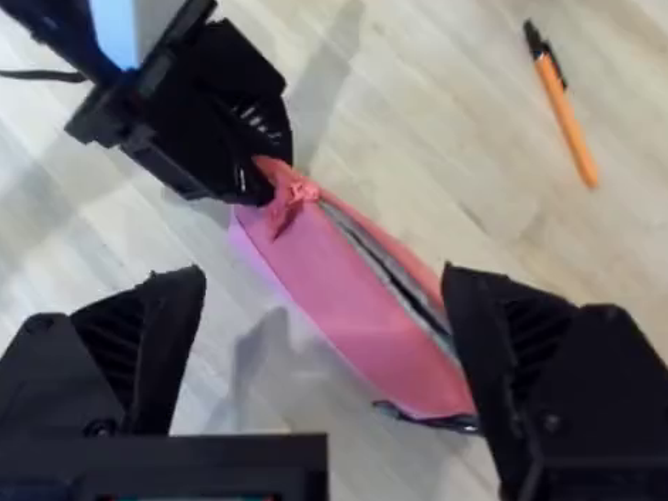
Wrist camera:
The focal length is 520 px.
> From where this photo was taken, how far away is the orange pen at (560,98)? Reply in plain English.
0.418 meters or so.
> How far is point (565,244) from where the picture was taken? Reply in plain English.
0.410 meters or so.
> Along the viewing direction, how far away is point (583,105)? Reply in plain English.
Around 0.426 meters.
